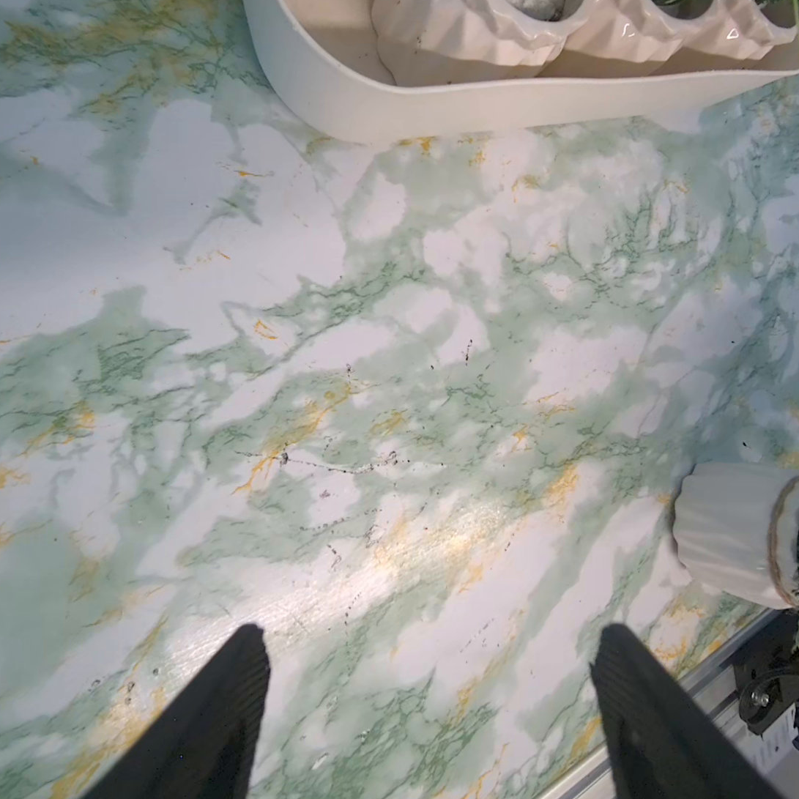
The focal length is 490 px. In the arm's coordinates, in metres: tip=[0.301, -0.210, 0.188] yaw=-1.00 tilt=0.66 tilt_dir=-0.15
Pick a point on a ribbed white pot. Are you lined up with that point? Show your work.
Ribbed white pot: pixel (738, 510)
Spot straight below the gripper: (266, 484)
Gap right in the picture ≈ 0.317 m
Gap up in the picture ≈ -0.041 m
Picture right, in the arm's axes = (cos(yaw), sin(yaw)) = (cos(-1.00), sin(-1.00)) = (0.540, -0.841)
Picture up, in the arm's axes = (-sin(yaw), cos(yaw)) = (0.841, 0.540)
Move = gap right × picture right + gap up × picture up = 0.317 × (0.540, -0.841) + (-0.041) × (0.841, 0.540) = (0.137, -0.289) m
Goal = tip + move = (0.301, -0.210) + (0.137, -0.289) = (0.438, -0.499) m
Length of the move = √(0.137² + (-0.289)²) = 0.320 m
Lined up (within 0.02 m)? 0.320 ≥ 0.02, so no
